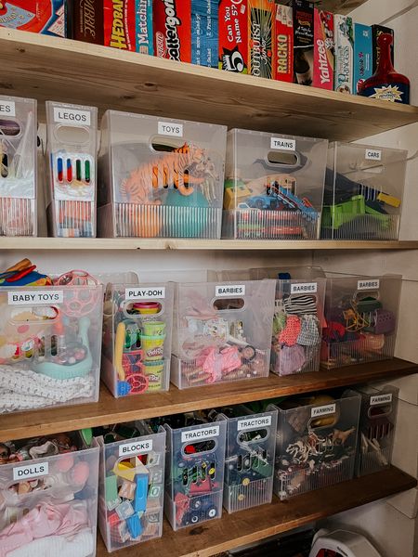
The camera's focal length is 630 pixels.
estimated width of the clear plastic storage bin at x=71, y=169 - 85 millimeters
the toys label at x=34, y=297 length - 101 millimeters
distance camera to the toys label at x=34, y=297 - 1145 millimeters
the clear plastic storage bin at x=71, y=169–the toys label at x=34, y=297 distance - 243 millimeters
